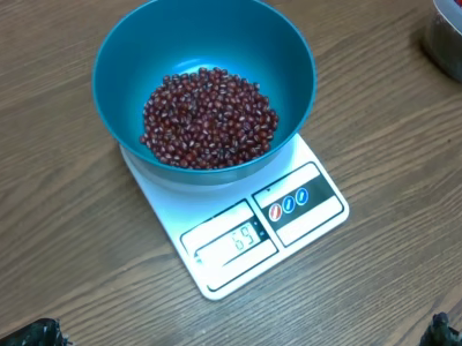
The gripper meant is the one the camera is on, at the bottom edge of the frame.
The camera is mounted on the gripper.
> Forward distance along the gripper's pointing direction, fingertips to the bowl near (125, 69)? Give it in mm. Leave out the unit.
258
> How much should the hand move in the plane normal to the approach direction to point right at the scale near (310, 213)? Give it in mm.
right 56; down 81
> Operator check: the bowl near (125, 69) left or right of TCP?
left
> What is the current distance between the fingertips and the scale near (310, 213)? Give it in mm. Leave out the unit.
250
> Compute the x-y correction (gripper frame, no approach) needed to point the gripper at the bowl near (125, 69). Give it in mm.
left 101; up 39
